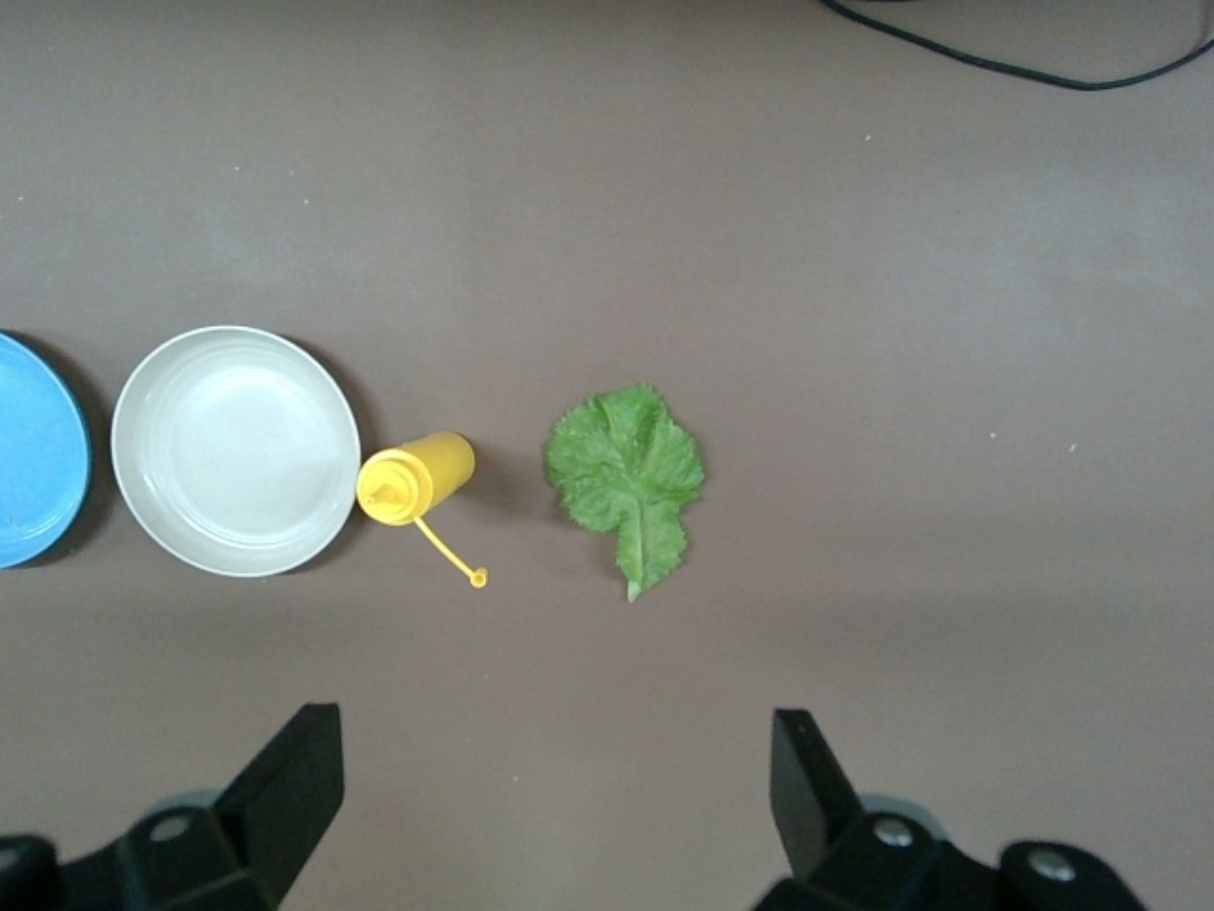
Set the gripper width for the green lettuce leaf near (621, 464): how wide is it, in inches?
4.4 inches

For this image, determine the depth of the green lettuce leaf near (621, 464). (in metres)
0.573 metres

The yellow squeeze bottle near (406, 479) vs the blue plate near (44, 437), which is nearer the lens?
The yellow squeeze bottle

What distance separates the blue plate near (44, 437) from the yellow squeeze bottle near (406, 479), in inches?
14.4 inches

